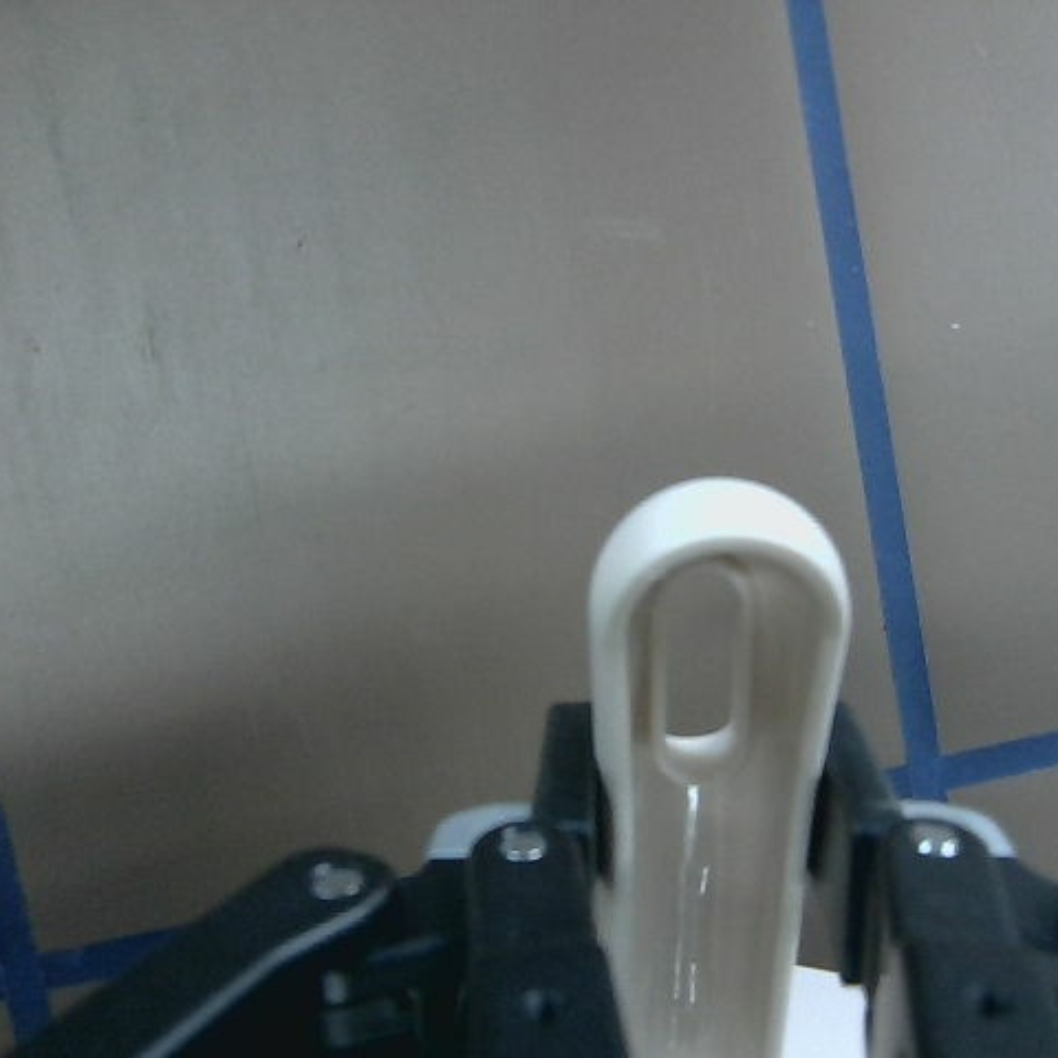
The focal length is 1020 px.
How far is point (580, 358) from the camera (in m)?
0.261
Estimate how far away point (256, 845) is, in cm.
25.3
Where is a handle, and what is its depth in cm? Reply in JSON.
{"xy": [697, 904], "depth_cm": 16.2}
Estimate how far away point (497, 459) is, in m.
0.259
